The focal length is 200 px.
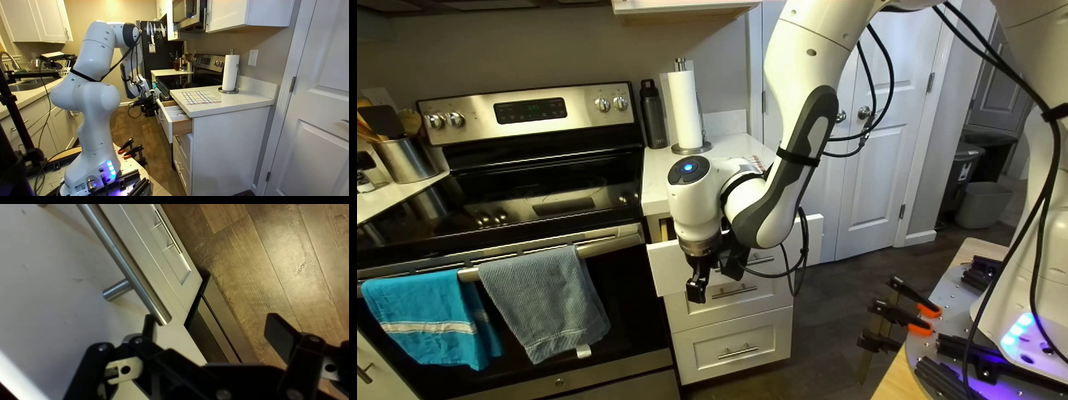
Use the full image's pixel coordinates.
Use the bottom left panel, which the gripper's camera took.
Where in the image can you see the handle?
(123, 261)

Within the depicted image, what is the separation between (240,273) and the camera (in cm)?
95.8

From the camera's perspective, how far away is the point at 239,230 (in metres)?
0.880

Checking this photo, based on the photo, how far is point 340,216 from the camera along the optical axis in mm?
764

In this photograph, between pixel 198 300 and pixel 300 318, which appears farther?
pixel 300 318

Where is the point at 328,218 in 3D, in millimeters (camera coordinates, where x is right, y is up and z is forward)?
(594, 325, 777)

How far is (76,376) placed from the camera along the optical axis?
87 mm

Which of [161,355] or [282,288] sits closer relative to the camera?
[161,355]

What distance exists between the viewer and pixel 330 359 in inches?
4.41

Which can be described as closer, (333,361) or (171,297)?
(333,361)

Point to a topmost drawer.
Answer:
(63,285)

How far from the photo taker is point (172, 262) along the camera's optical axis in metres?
0.666

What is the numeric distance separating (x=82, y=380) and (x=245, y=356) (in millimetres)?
907

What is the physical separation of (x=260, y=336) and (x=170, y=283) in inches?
28.18

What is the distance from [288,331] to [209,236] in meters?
0.861

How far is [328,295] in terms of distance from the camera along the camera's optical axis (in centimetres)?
89.5

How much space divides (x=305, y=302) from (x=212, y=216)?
58.6 cm

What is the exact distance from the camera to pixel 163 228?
0.716 meters

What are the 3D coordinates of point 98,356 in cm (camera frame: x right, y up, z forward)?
(-3.8, -2.7, 9.9)
